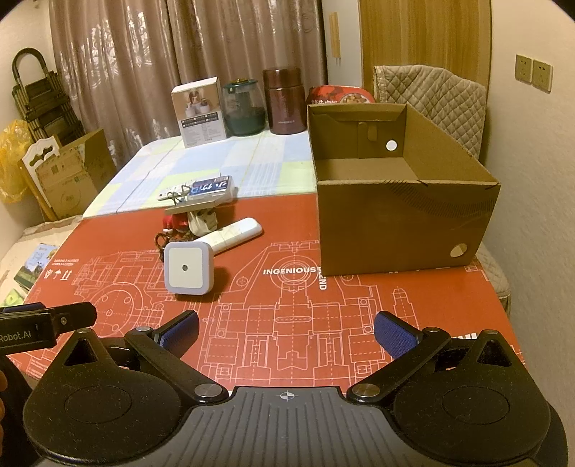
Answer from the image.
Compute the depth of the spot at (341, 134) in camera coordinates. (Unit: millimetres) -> Somewhere near 518 mm.
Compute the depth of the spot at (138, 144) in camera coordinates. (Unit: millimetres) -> Somewhere near 1625 mm.
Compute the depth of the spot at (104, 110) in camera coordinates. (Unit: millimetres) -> Somewhere near 1393 mm.
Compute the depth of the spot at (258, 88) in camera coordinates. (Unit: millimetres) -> Somewhere near 675 mm.
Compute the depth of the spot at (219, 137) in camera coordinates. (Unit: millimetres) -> Somewhere near 728 mm.
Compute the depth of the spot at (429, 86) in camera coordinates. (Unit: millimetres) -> Somewhere near 634 mm.
